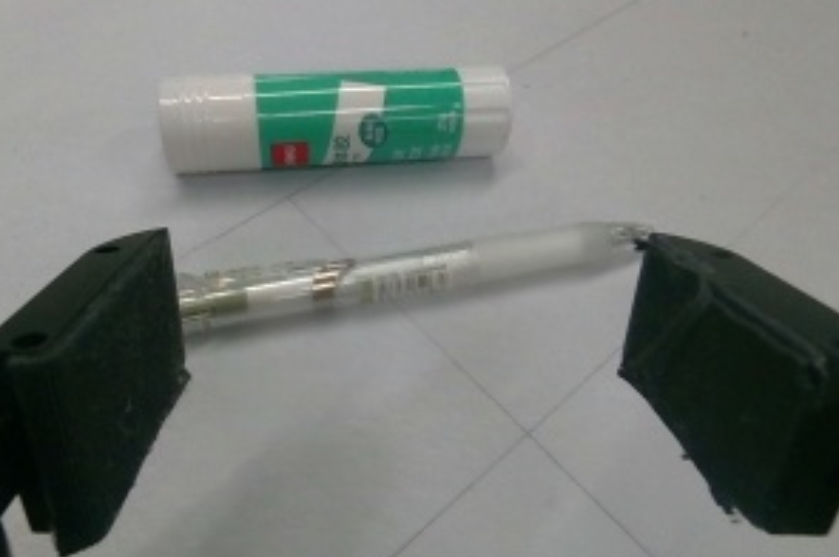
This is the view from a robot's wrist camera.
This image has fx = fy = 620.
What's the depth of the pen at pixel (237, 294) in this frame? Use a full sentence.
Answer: The pen at pixel (237, 294) appears at a camera distance of 14.9cm.
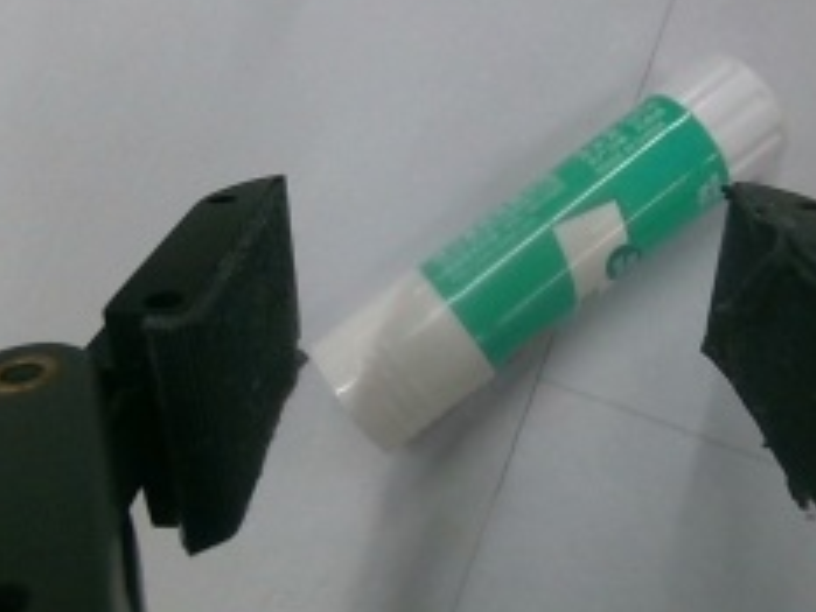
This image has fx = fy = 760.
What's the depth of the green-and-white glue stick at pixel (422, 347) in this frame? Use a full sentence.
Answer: The green-and-white glue stick at pixel (422, 347) appears at a camera distance of 13.6cm.
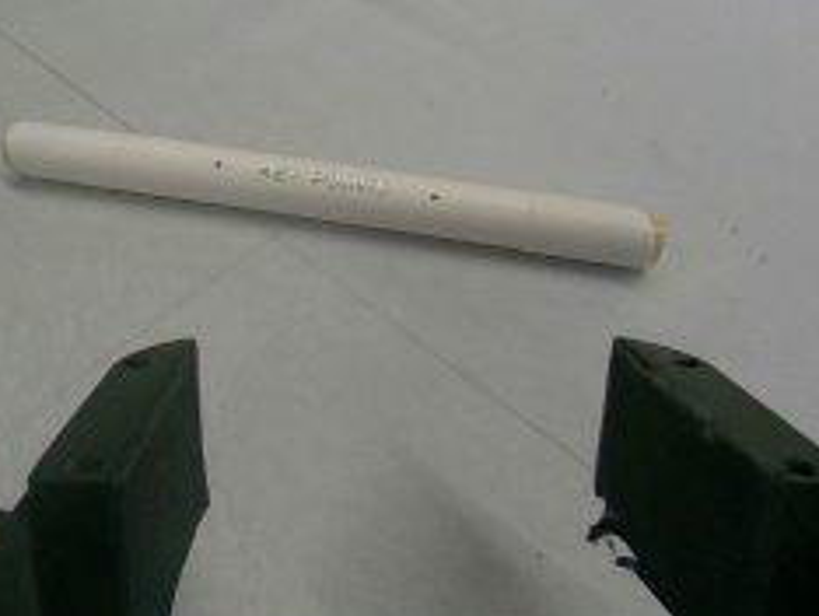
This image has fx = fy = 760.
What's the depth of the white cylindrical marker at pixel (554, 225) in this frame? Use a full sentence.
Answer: The white cylindrical marker at pixel (554, 225) appears at a camera distance of 15.8cm.
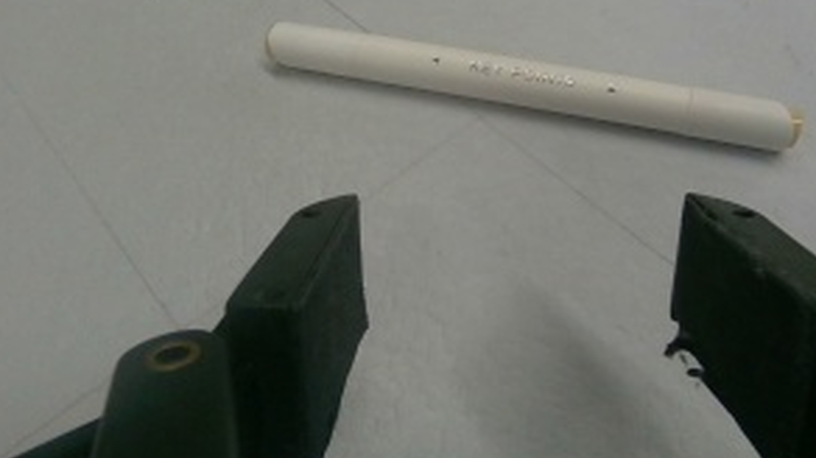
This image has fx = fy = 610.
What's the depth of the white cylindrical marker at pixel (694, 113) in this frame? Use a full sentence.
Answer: The white cylindrical marker at pixel (694, 113) appears at a camera distance of 15.5cm.
